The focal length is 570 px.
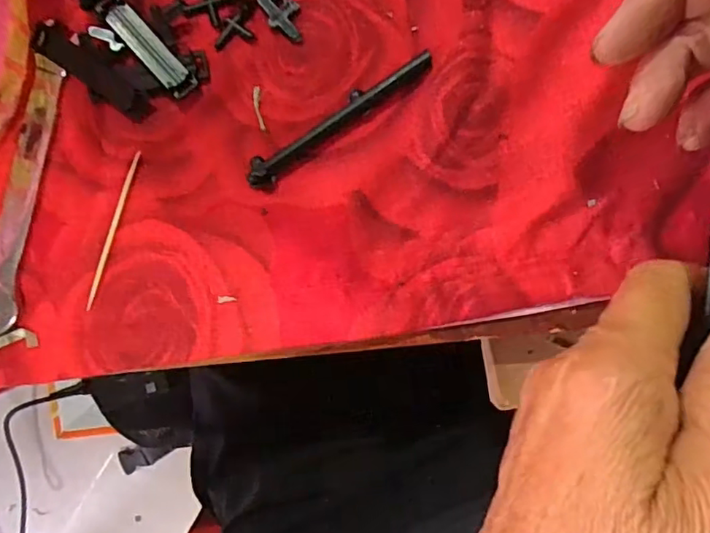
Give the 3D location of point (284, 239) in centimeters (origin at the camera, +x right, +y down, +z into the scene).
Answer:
(-2.7, -1.0, 21.6)

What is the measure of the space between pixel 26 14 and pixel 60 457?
696 millimetres

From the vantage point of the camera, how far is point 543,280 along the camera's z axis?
21.0cm

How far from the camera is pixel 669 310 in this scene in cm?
16.1

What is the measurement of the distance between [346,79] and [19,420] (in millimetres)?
668

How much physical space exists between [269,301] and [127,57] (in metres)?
0.11

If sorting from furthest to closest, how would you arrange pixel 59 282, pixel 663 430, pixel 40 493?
pixel 40 493 > pixel 59 282 > pixel 663 430

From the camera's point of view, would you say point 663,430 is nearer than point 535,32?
Yes

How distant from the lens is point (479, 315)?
214 mm

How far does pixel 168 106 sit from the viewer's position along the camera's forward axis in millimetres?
215

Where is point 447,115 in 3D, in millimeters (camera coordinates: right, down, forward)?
(34, -56, 213)

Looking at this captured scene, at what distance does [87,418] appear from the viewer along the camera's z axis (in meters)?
0.60

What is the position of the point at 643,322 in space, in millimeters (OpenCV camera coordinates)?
(79, 15, 158)

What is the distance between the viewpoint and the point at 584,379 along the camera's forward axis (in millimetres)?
149

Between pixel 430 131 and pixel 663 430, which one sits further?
pixel 430 131

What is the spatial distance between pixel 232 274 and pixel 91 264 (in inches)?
2.12

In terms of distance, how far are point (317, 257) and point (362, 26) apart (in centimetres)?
8.8

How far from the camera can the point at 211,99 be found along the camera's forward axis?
0.707 ft

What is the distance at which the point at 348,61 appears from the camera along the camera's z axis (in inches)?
8.53

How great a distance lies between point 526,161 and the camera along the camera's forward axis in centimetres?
21.5

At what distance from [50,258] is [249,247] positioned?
7.8 centimetres

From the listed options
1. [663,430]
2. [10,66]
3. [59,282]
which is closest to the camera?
[663,430]

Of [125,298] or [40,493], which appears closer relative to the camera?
[125,298]
